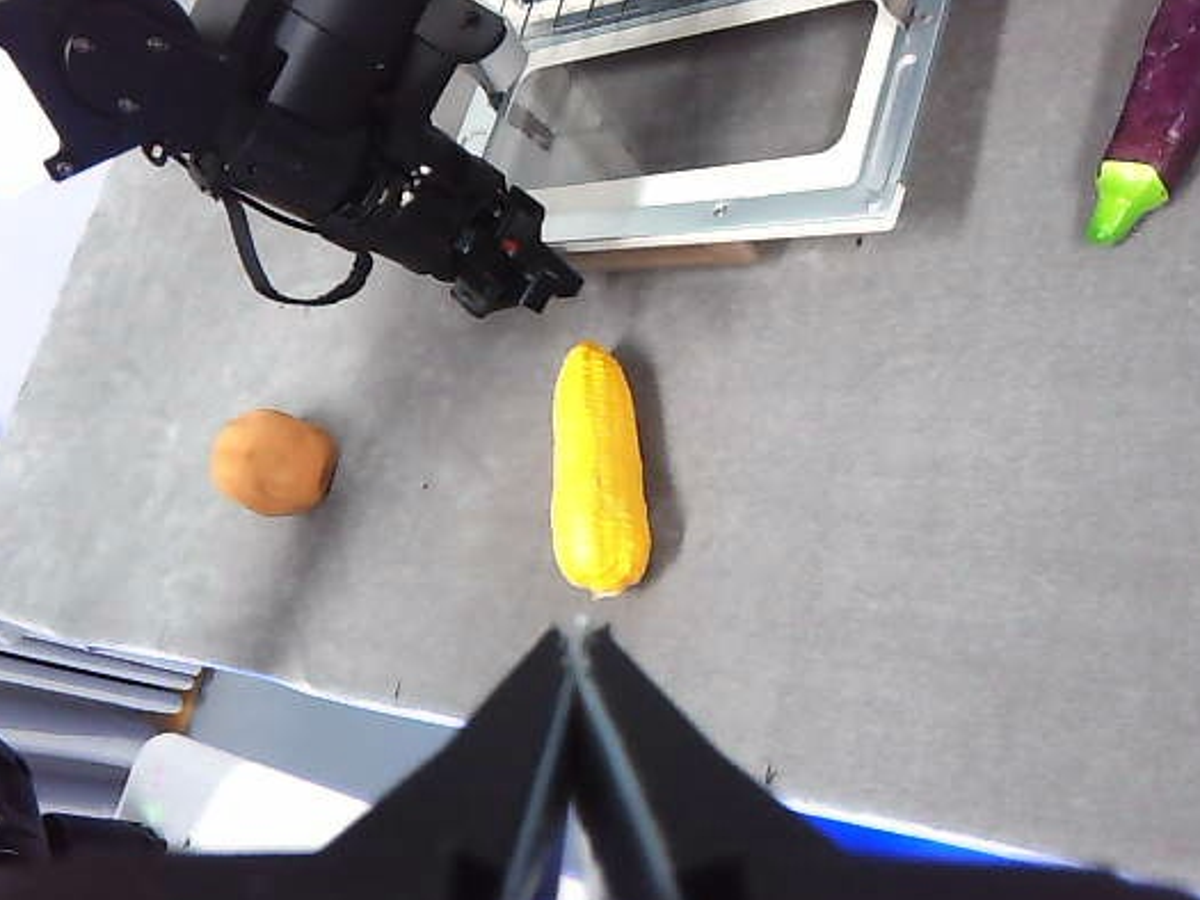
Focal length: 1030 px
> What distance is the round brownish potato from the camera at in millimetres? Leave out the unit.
607
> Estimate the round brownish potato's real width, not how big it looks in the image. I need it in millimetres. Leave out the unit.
72
